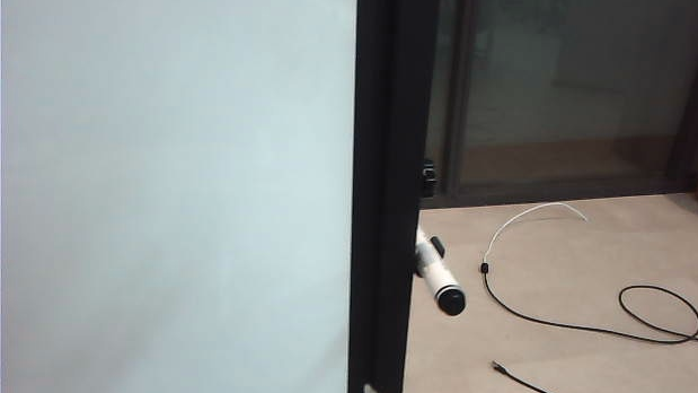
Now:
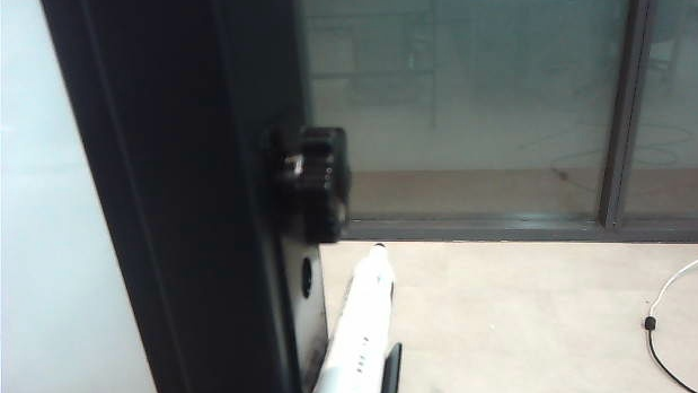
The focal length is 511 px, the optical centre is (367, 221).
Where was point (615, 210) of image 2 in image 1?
[453, 180]
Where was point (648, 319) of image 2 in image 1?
[483, 264]
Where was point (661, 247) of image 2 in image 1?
[488, 208]
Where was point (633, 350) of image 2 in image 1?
[474, 289]
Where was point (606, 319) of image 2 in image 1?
[452, 267]
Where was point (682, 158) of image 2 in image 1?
[500, 136]
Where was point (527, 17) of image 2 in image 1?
hidden
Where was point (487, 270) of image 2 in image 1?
hidden
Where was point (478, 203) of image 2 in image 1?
hidden
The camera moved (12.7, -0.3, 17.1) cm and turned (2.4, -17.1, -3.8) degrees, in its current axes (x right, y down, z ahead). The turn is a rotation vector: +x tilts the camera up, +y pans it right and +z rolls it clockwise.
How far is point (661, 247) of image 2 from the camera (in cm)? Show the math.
Match in image 1: (488, 208)
Lens distortion: small
With the camera's turn undone = (488, 208) rotated by (-2.4, 17.1, 3.8) degrees = (667, 244)
Shift in x = 667 − 661 = 6 px, too small to triangulate
Depth by eye ≈ 182.1 cm
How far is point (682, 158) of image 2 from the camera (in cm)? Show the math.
Match in image 1: (500, 136)
Lens distortion: small
With the camera's turn undone = (500, 136) rotated by (-2.4, 17.1, 3.8) degrees = (687, 163)
Shift in x = 687 − 682 = 5 px, too small to triangulate
Depth by eye ≈ 168.6 cm
